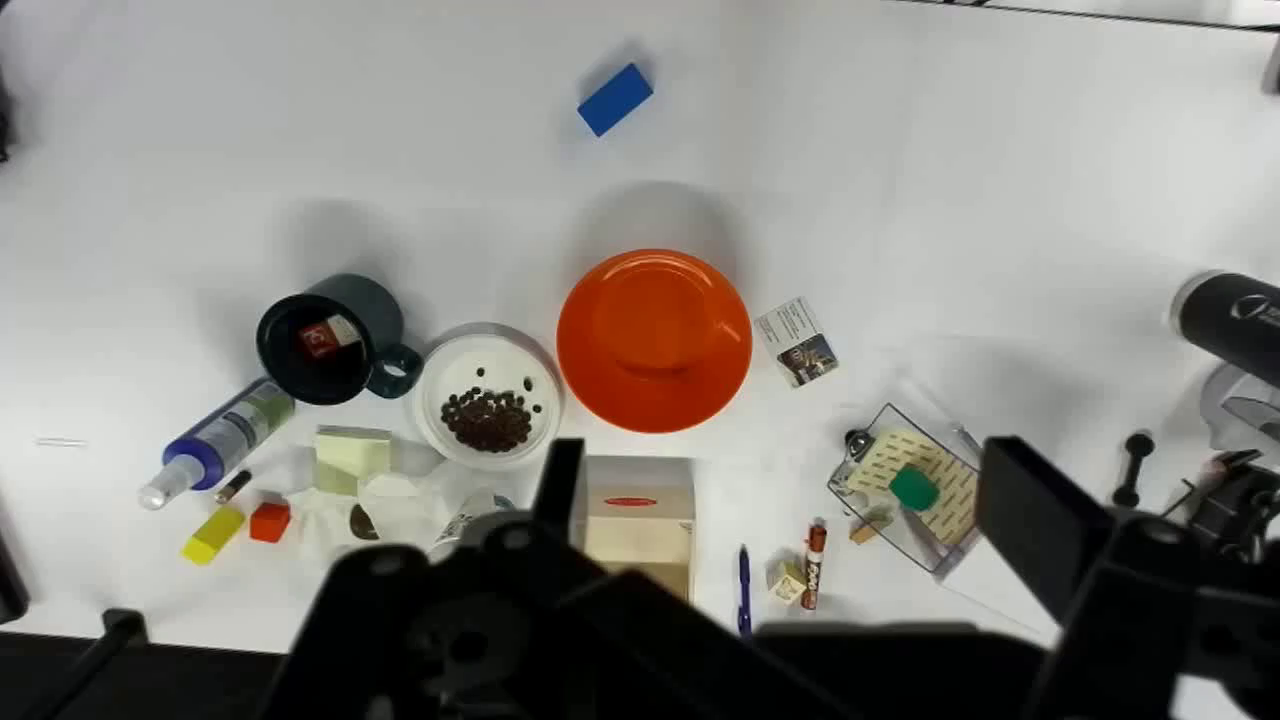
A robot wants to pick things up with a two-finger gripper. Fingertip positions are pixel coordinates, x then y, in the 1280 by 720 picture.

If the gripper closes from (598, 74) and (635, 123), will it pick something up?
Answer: Yes

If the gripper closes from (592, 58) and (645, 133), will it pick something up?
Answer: Yes

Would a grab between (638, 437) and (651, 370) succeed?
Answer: Yes

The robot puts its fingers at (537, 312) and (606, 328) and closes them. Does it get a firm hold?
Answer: Yes

